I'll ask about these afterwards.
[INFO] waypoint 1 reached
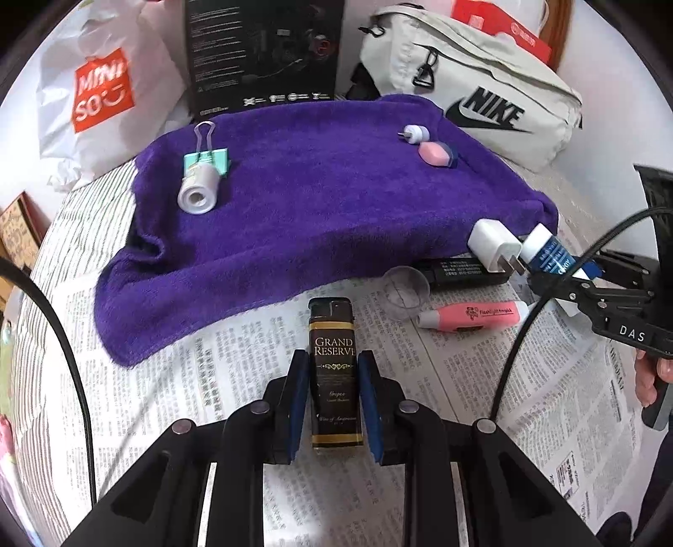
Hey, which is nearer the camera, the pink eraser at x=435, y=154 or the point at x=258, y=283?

point at x=258, y=283

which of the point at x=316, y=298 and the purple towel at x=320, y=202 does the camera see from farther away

purple towel at x=320, y=202

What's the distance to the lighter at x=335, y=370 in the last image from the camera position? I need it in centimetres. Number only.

11.4

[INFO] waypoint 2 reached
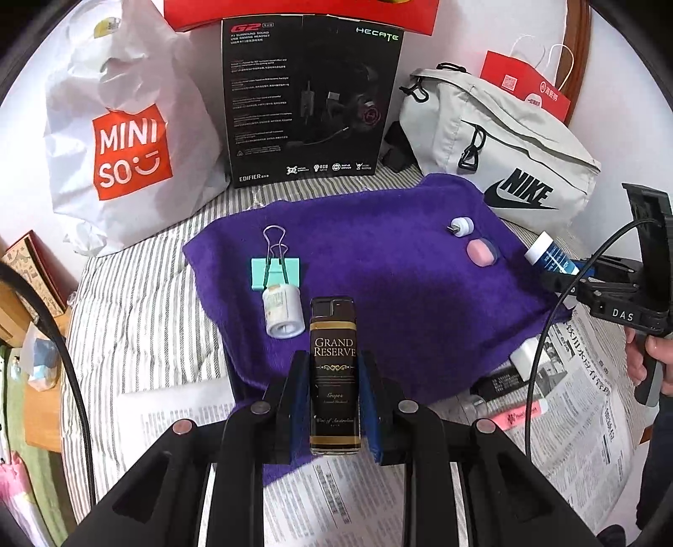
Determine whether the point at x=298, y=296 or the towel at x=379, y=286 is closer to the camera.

point at x=298, y=296

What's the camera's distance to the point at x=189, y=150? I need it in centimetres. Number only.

20.4

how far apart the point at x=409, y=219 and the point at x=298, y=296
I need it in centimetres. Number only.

17.7

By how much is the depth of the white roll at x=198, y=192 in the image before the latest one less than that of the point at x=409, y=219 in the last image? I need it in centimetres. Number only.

13.4

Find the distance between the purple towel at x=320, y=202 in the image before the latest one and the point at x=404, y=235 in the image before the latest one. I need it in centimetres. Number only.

7.8

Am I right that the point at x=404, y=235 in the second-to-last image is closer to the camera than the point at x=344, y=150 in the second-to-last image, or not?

Yes.

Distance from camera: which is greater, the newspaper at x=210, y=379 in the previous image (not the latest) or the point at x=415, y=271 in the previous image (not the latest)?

point at x=415, y=271 in the previous image (not the latest)

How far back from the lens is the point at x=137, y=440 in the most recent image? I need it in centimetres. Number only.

13.1

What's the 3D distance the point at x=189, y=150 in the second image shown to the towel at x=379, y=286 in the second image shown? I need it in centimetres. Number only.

23.6

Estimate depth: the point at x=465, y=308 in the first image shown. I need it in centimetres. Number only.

13.8

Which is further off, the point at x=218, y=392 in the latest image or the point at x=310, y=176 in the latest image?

point at x=310, y=176 in the latest image

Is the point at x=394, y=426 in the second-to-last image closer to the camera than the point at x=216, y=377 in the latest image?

Yes.

